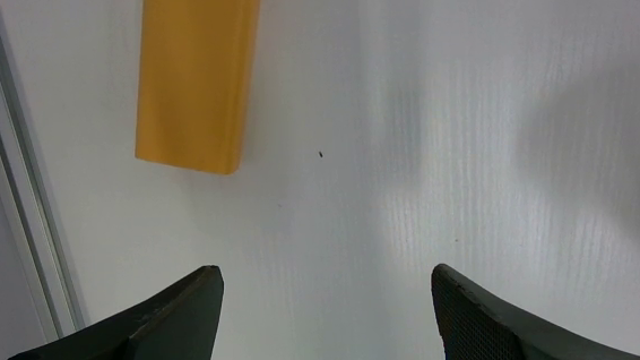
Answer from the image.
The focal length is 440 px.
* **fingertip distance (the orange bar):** 12.4 centimeters
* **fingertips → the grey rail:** 21.7 centimeters
